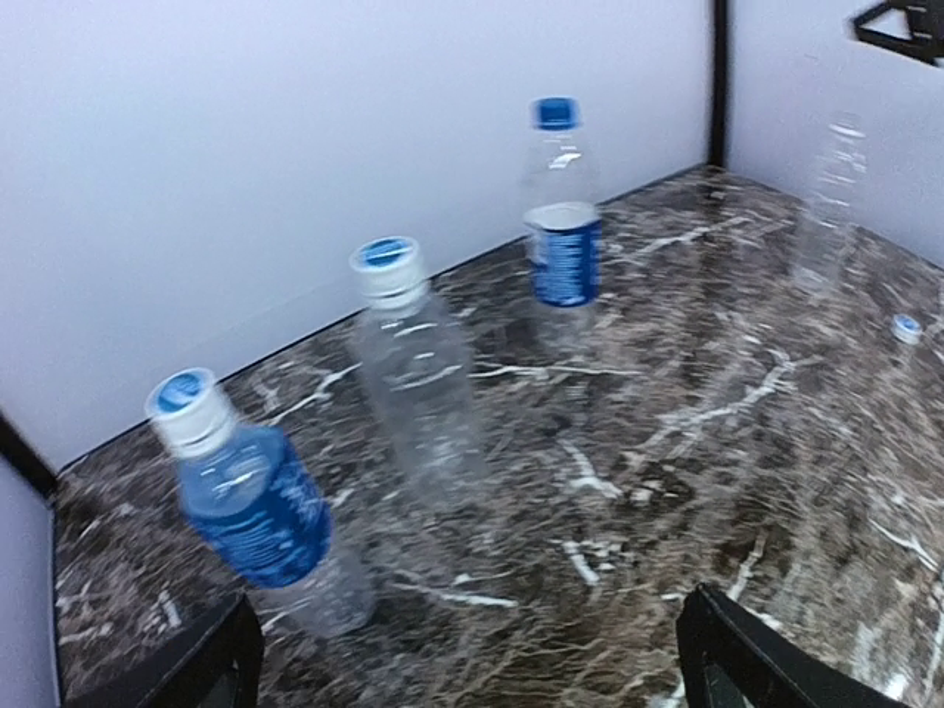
As the wrist camera sees it, which direction, left or right, takes the gripper away from contact with the blue-labelled bottle at (251, 497)?
right

If a robot told to pick up whichever of the white cap at (192, 413) or the dark blue cap at (555, 114) is on the right grabbed the wrong one, which did it grab?
the white cap

Which direction, left or right, in the image should the dark blue cap at (555, 114) be carried to place it onto the white cap at (192, 413)?
left

To look directly at the blue-labelled bottle at (251, 497), should a person facing the camera head-on turn left or right?
right

